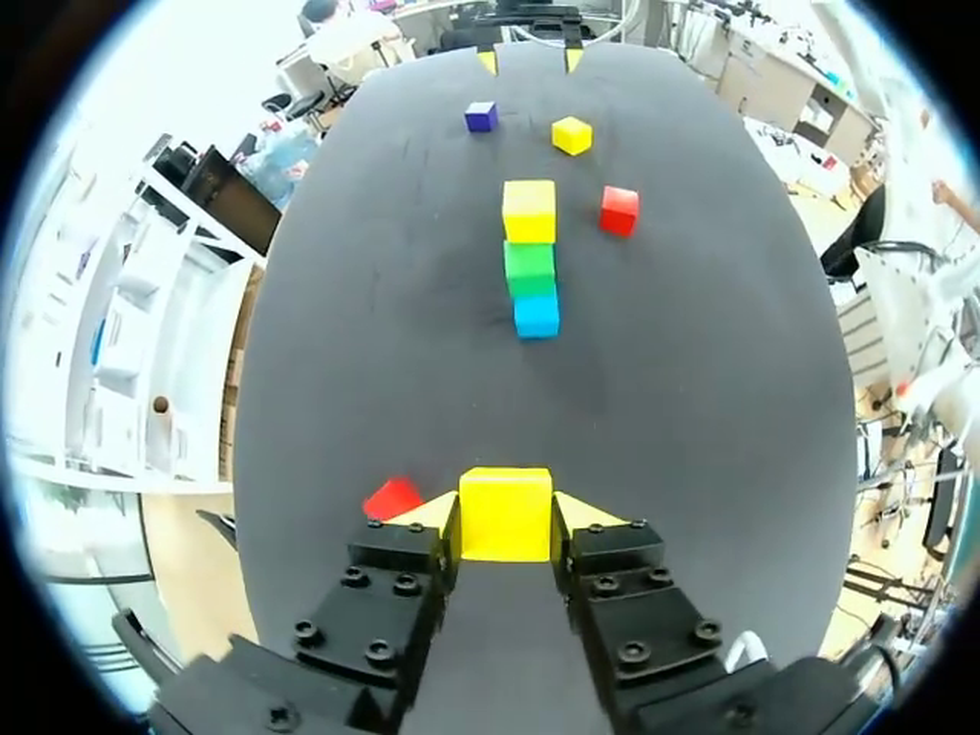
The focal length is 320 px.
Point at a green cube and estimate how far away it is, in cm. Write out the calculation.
Pixel: (529, 264)
Edges: (506, 269), (555, 269)
Size in the image = 555 − 506 = 49 px
True size ≈ 3.0 cm
Distance from the camera = focal length × true size / size in the image = 320 × 3.0 / 49 = 19.6 cm
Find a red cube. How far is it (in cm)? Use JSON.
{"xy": [620, 202], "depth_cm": 23.3}
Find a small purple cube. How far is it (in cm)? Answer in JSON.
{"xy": [481, 114], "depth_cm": 28.8}
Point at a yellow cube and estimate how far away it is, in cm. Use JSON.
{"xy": [529, 199], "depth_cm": 17.5}
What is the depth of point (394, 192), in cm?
30.7
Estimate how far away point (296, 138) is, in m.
1.169
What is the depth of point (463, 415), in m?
0.240
